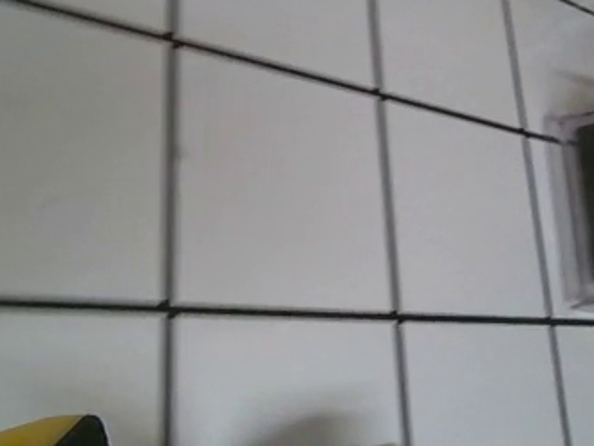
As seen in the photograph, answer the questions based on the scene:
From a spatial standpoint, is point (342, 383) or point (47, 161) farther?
point (342, 383)

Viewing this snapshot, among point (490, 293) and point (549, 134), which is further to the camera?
point (549, 134)

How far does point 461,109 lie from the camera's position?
34.9 cm

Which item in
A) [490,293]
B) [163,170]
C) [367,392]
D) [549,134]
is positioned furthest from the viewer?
[549,134]

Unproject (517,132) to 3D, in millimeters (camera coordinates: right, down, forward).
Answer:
(117, -48, 371)

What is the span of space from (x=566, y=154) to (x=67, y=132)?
268 mm

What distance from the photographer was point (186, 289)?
0.247 m

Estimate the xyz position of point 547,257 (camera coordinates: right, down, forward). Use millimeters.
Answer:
(128, 18, 358)

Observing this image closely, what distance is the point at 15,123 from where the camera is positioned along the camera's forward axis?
228 mm

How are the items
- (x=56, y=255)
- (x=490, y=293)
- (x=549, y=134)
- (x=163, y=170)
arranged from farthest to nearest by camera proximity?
(x=549, y=134)
(x=490, y=293)
(x=163, y=170)
(x=56, y=255)

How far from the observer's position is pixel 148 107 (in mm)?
255

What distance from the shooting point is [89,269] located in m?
0.231

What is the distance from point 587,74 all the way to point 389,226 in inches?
8.09

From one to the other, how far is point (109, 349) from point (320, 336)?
3.17 inches

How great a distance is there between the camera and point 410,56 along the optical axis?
33.7 centimetres

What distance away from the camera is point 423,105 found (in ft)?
1.098

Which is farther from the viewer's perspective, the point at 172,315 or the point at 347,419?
the point at 347,419

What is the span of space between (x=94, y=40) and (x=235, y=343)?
11.6 cm

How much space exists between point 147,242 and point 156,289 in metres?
0.016

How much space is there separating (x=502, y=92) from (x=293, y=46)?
132mm

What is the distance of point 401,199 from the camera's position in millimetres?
311

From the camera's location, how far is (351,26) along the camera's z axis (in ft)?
1.050

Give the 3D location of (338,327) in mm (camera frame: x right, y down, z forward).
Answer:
(16, 40, 277)
